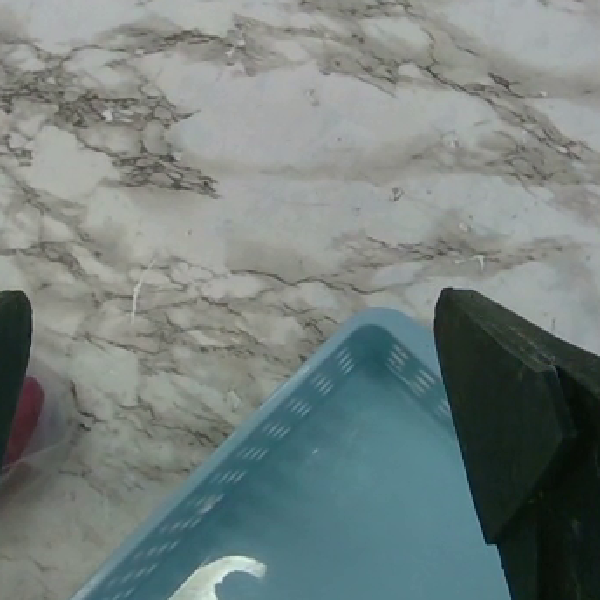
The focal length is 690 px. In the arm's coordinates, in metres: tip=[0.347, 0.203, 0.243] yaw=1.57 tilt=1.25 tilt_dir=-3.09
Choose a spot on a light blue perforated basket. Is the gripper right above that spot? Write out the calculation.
Light blue perforated basket: pixel (327, 518)
Where the gripper would land: (293, 386)
Error right in the image ≈ 0.007 m
Error up in the image ≈ -0.054 m
Image right, in the arm's axes = (cos(yaw), sin(yaw)) = (cos(1.57), sin(1.57)) = (0.001, 1.000)
Image up, in the arm's axes = (-sin(yaw), cos(yaw)) = (-1.000, 0.001)
Move = error right × image right + error up × image up = 0.007 × (0.001, 1.000) + (-0.054) × (-1.000, 0.001) = (0.054, 0.007) m
New position = tip + move = (0.347, 0.203) + (0.054, 0.007) = (0.401, 0.210) m
Distance to move = √(0.054² + 0.007²) = 0.054 m
Lined up (within 0.02 m)? 0.054 ≥ 0.02, so no
